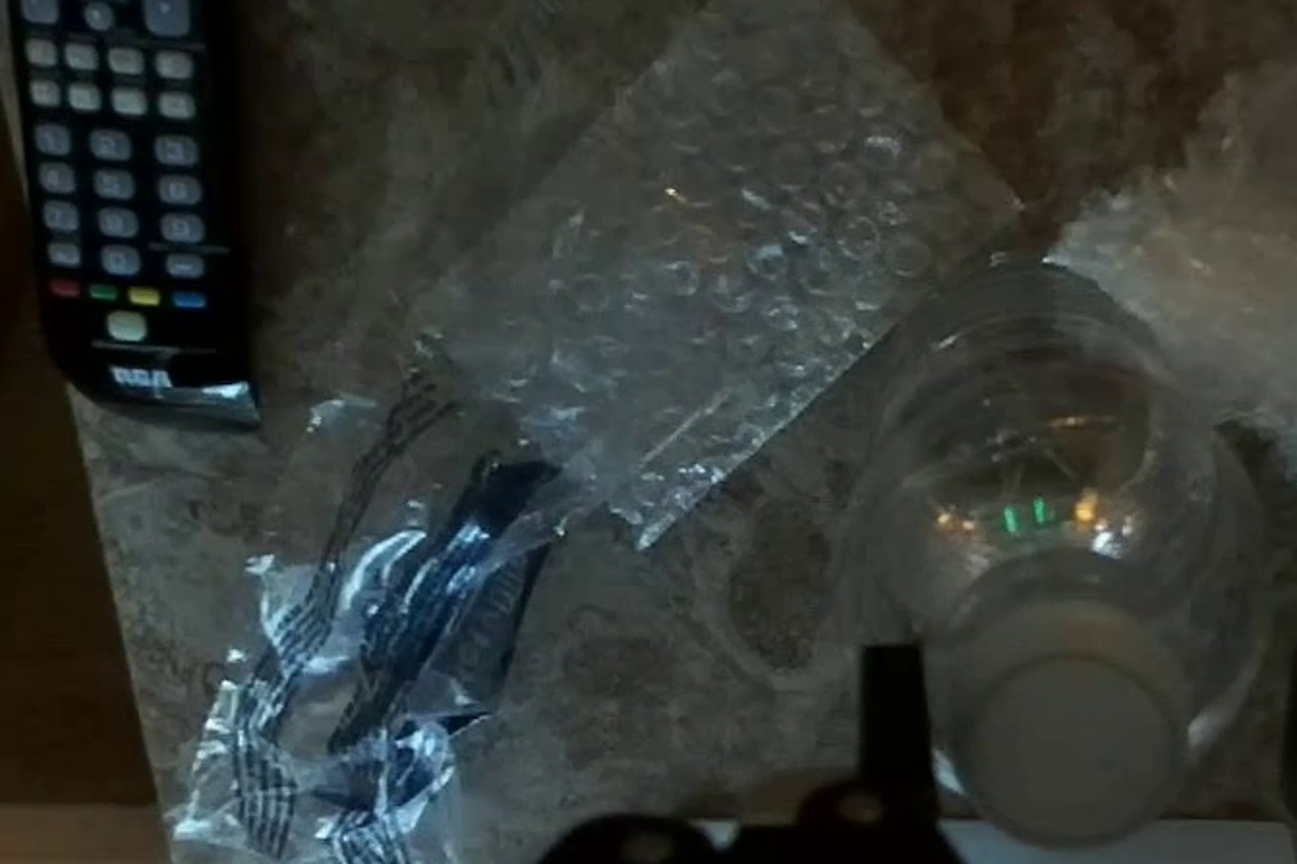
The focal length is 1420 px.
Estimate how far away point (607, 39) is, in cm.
32.9
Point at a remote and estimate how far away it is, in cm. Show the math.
Location: (122, 136)
Edges: (17, 143), (235, 127)
Size in pixels = √((235 − 17)² + (143 − 127)²) = 219 px
Real size ≈ 5.2 cm
Distance from the camera = focal length × real size / size in pixels = 1420 × 5.2 / 219 = 33.7 cm
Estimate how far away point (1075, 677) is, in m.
0.163
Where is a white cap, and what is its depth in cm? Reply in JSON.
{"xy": [1073, 747], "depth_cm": 16.4}
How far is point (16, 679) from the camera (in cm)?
108.7
